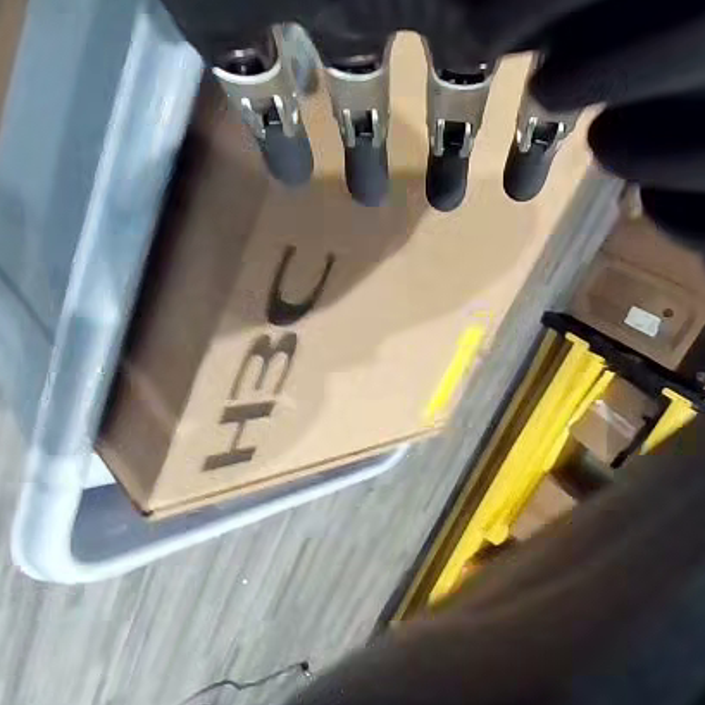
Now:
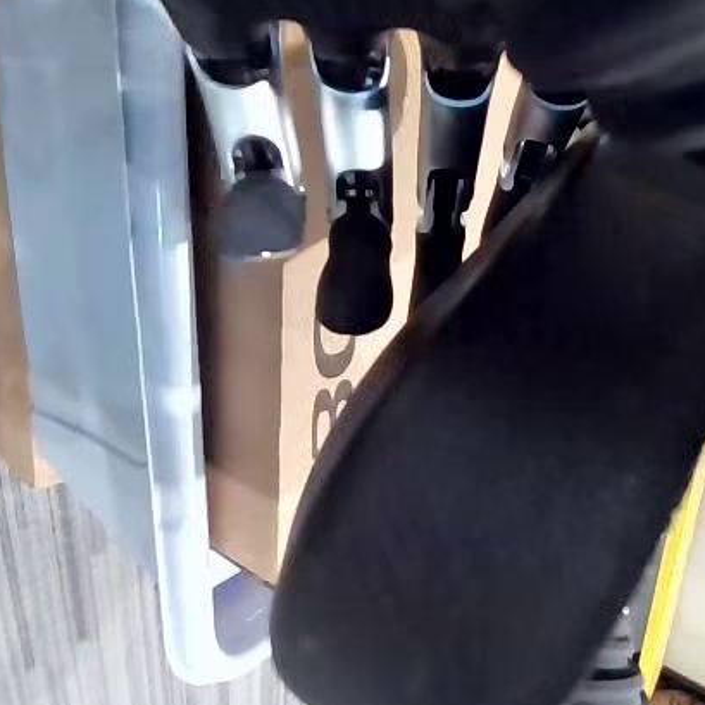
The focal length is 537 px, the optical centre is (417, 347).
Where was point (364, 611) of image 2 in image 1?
moved
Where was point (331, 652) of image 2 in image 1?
moved
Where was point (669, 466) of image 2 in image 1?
on the gripper
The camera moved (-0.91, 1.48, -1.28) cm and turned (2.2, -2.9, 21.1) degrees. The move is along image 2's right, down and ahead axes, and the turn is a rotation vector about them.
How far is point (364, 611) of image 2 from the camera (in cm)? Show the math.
Same point in image 1: it moved, so can't triangulate
Depth ≈ 6.6 cm
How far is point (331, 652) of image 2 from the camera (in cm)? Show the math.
Same point in image 1: it moved, so can't triangulate
Depth ≈ 6.7 cm
